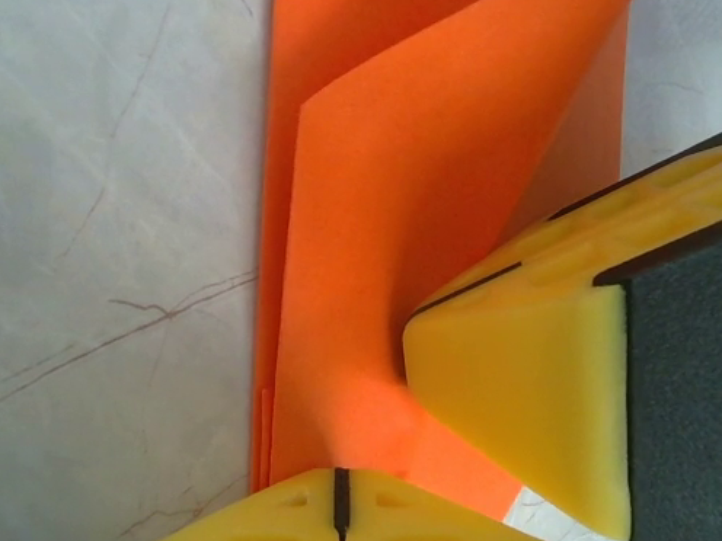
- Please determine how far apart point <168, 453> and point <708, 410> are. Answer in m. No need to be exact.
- 0.07 m.
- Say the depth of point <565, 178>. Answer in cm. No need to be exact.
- 12 cm.
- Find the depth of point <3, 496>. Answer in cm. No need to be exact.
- 6 cm.
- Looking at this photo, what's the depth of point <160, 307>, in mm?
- 74 mm.
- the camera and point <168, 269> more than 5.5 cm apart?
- Yep.
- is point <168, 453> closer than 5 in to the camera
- Yep.
